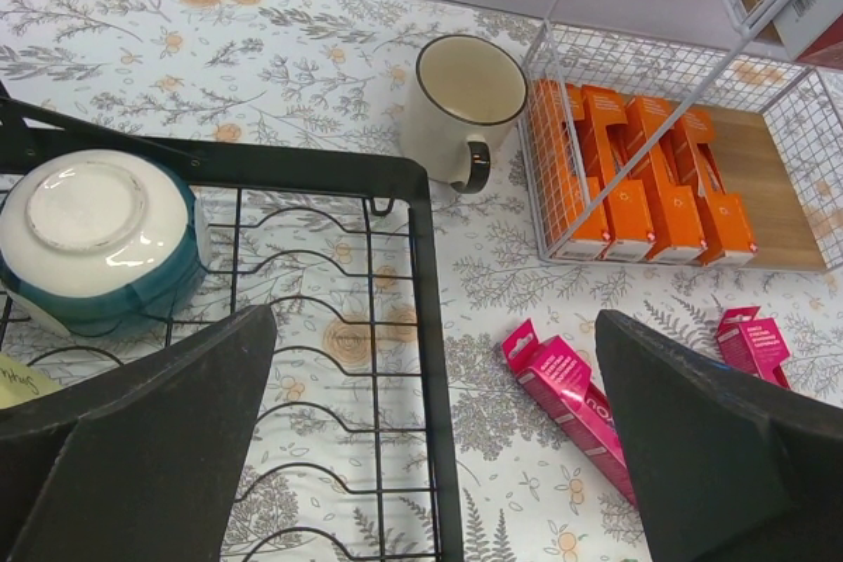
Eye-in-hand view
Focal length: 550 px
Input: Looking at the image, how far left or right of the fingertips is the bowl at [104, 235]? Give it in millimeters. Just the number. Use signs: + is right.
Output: -177
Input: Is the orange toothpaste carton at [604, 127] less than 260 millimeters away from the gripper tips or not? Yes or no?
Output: No.
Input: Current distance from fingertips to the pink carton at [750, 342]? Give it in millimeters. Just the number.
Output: 385
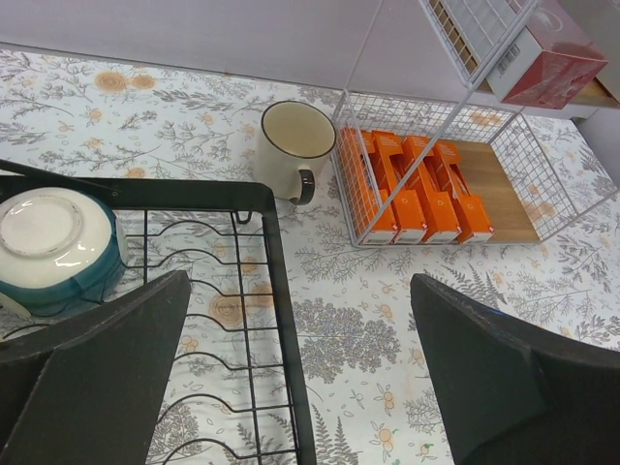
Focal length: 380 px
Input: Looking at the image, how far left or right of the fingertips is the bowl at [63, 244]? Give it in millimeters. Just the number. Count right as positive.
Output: -185
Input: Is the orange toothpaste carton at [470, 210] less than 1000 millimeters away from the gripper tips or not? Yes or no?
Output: Yes.
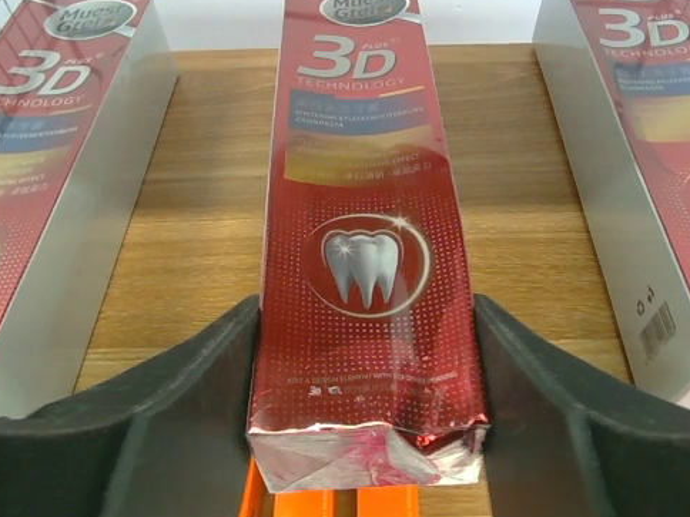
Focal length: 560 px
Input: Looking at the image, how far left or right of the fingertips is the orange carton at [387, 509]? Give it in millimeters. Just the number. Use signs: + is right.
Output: 10
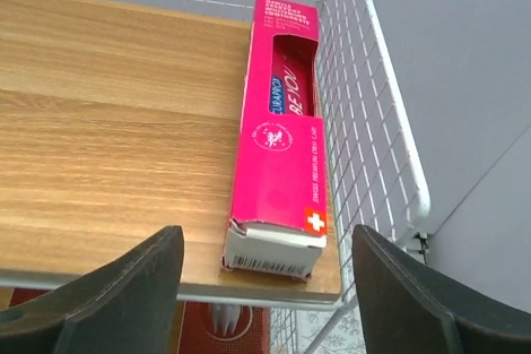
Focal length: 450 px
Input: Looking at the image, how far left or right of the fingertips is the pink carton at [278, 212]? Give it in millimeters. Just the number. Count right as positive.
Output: 4
